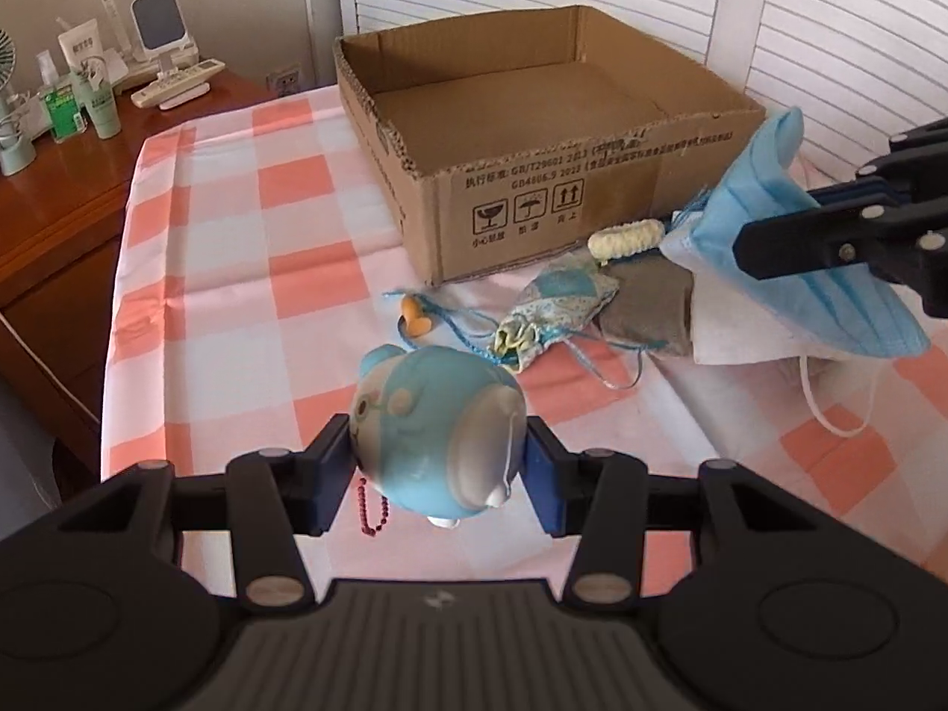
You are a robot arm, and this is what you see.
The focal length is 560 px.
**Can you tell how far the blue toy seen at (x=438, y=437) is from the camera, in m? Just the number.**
0.122

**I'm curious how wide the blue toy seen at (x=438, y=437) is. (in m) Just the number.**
0.043

